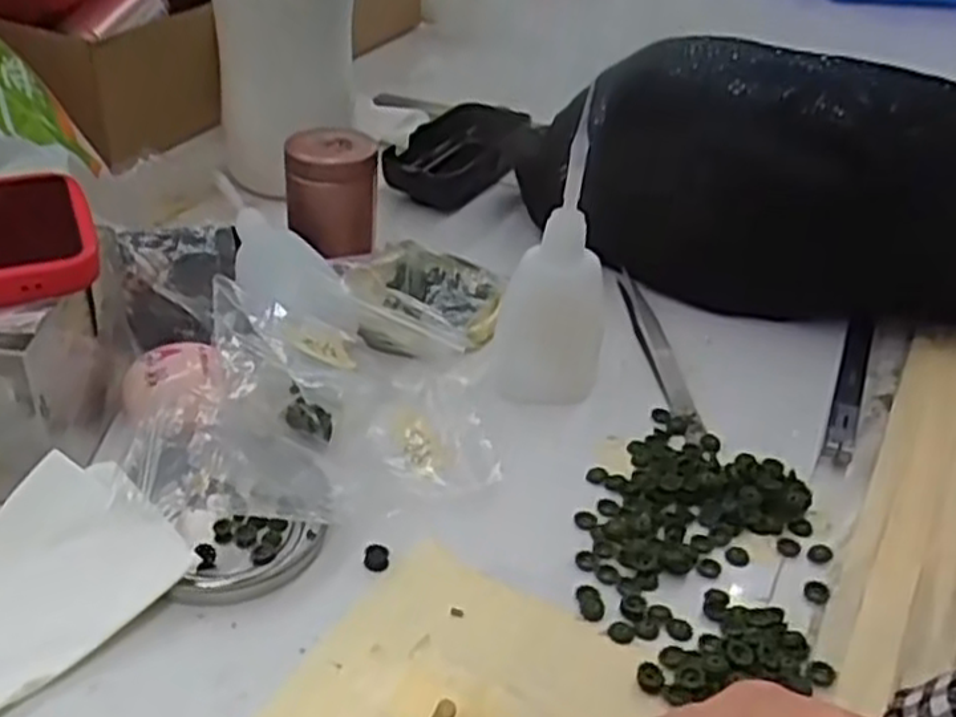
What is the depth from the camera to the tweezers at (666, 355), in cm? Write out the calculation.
Edge pixels: (621, 269), (698, 440)
Physical size parallel to the image plane ~ 8.6 cm
Size in the image = sqrt((698 - 621)**2 + (440 - 269)**2) = 188 px
Focal length ~ 940 px
Distance from the camera = focal length * physical size / size in the image = 940 * 8.6 / 188 = 43.0 cm
